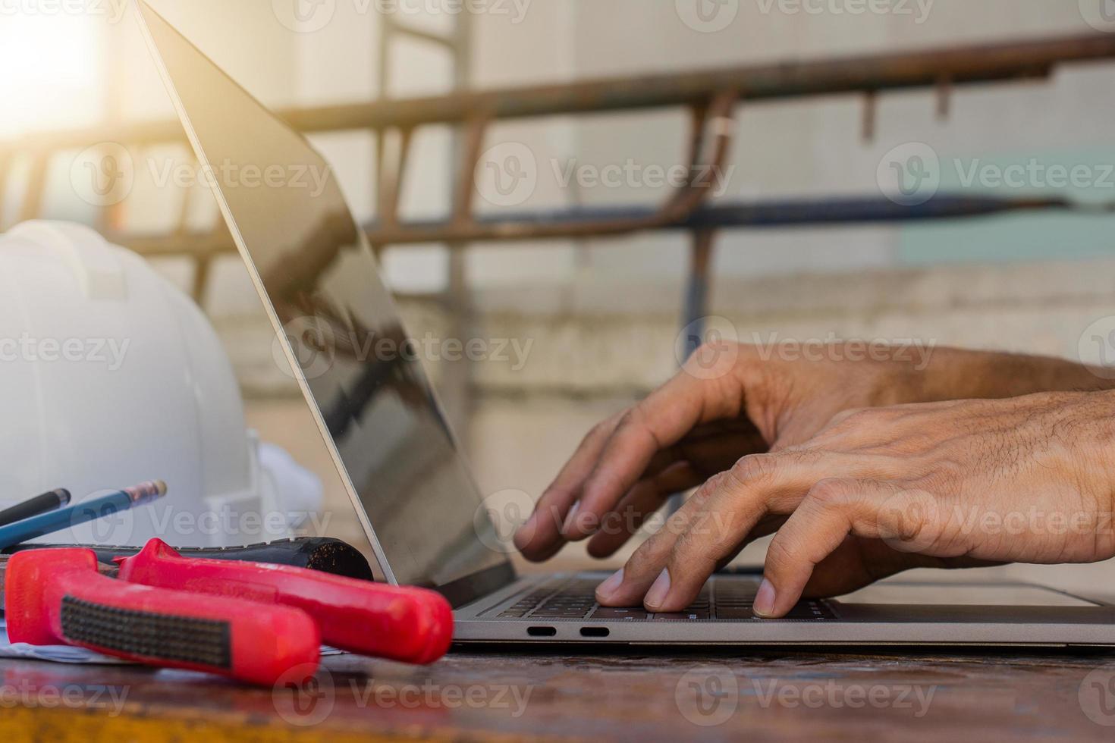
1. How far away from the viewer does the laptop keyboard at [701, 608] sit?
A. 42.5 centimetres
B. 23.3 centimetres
A
